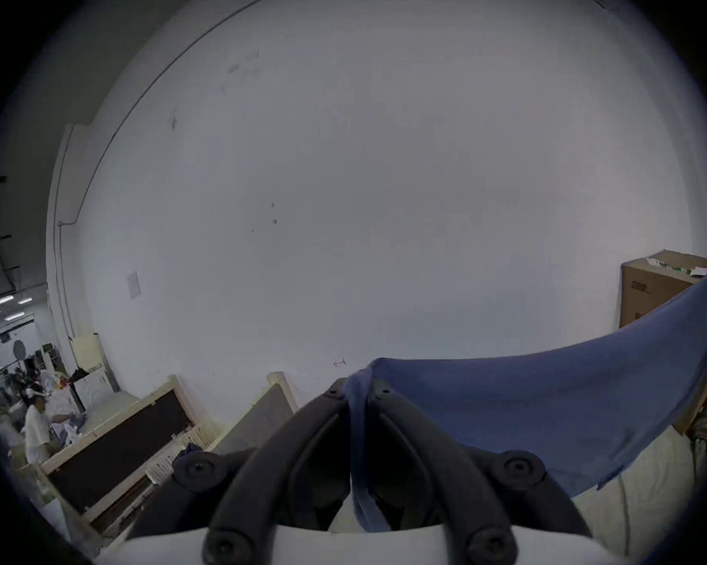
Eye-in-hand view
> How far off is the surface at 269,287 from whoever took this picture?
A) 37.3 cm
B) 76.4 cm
B
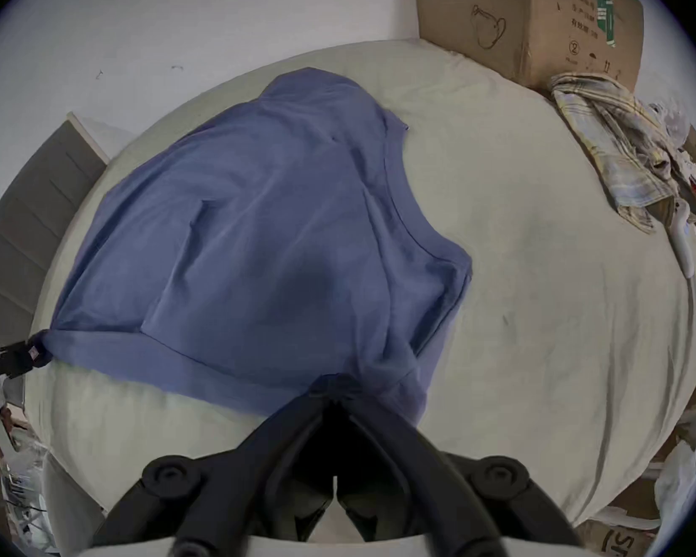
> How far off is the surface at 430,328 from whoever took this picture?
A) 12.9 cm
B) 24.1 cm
A
